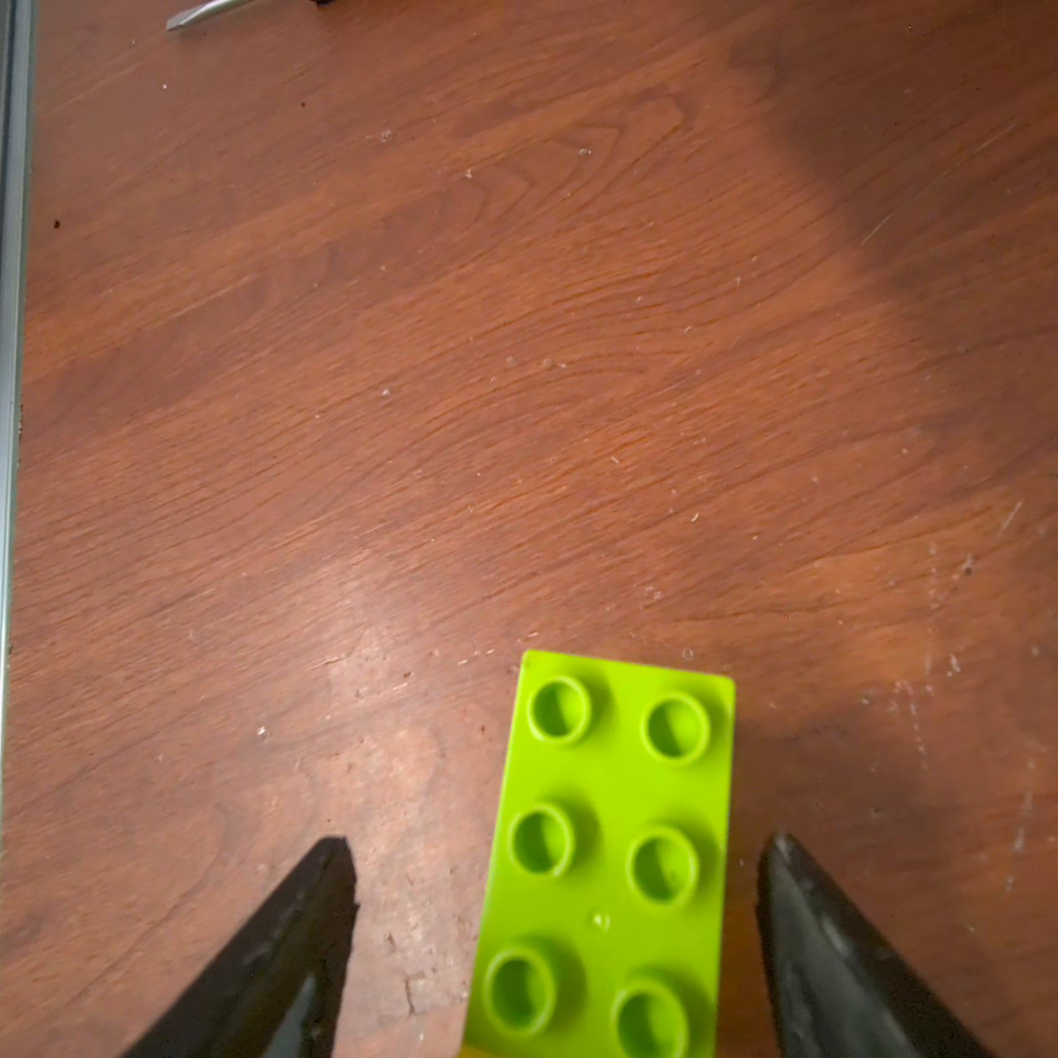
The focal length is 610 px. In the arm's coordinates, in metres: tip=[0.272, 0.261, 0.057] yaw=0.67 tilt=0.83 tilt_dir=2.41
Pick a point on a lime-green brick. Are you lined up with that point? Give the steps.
Lime-green brick: at (612, 841)
Spot straight below the gripper: (562, 873)
Gap right in the picture ≈ 0.009 m
Gap up in the picture ≈ 0.005 m
Picture right, in the arm's axes = (cos(yaw), sin(yaw)) = (cos(0.67), sin(0.67)) = (0.784, 0.621)
Picture up, in the arm's axes = (-sin(yaw), cos(yaw)) = (-0.621, 0.784)
Move = gap right × picture right + gap up × picture up = 0.009 × (0.784, 0.621) + 0.005 × (-0.621, 0.784) = (0.004, 0.010) m
Goal = tip + move = (0.272, 0.261) + (0.004, 0.010) = (0.276, 0.271) m
Length of the move = √(0.004² + 0.010²) = 0.011 m
Lined up (within 0.02 m)? 0.011 < 0.02, so yes
